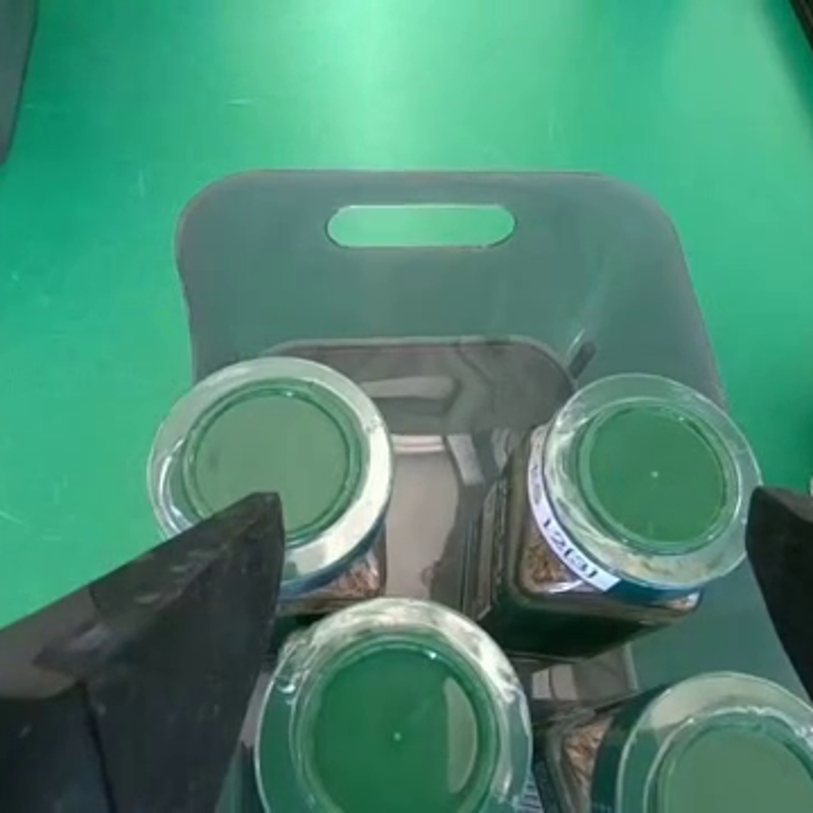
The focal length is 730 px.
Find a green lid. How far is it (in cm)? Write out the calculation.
Location: (272, 441)
Opposite edges: (192, 431), (359, 479)
Apparent span = √((359 − 192)² + (479 − 431)²) = 174 px
Physical span ≈ 3.2 cm
Depth = focal length × physical span / apparent span = 730 × 3.2 / 174 = 13.4 cm
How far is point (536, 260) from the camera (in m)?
0.24
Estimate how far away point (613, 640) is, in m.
0.18
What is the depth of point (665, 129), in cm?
34.8
